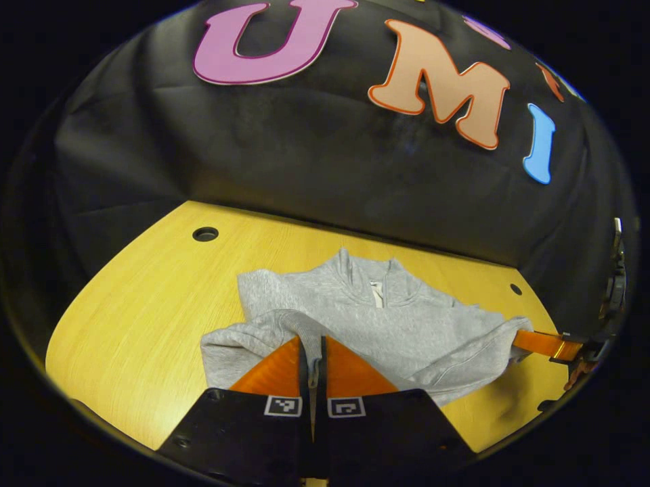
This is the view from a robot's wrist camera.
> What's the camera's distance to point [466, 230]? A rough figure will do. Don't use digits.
forty-three centimetres
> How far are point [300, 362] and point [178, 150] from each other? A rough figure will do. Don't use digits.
forty-nine centimetres
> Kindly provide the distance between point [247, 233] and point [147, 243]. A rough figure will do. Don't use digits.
twenty centimetres
